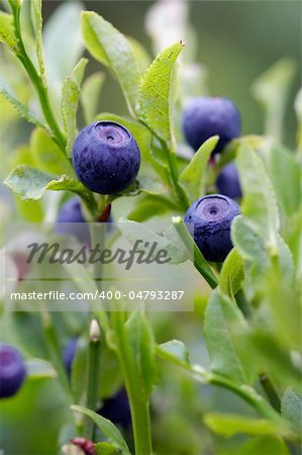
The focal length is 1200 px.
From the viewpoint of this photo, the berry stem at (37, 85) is 142 mm away.
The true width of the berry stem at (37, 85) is 1 mm.
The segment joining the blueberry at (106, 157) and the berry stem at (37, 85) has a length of 13 mm.
